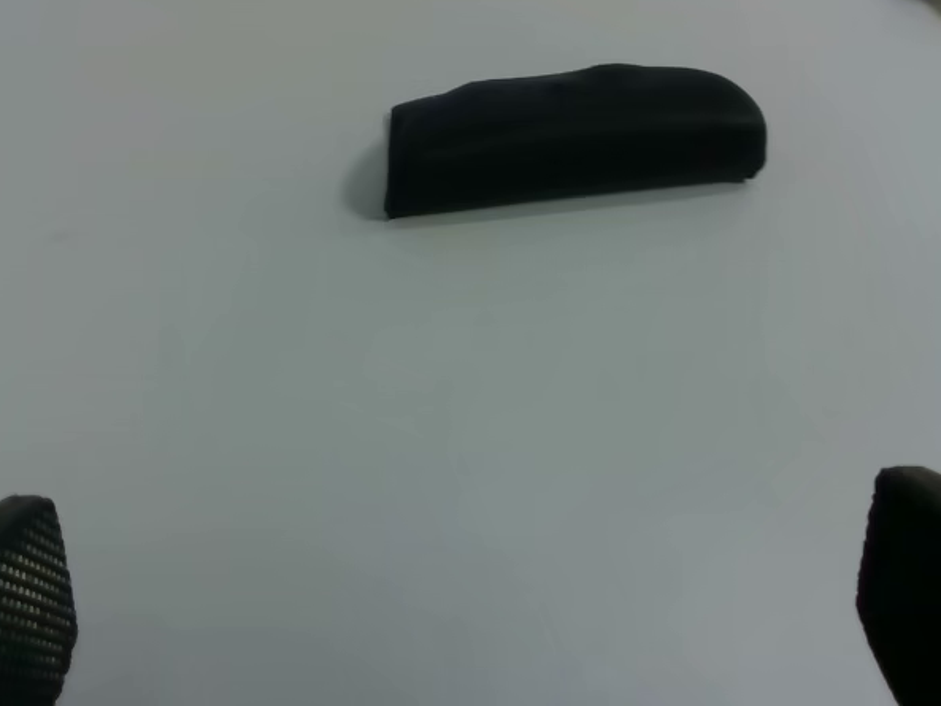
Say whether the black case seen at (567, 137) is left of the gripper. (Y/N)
N.
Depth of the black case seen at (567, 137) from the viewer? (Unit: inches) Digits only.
17.3
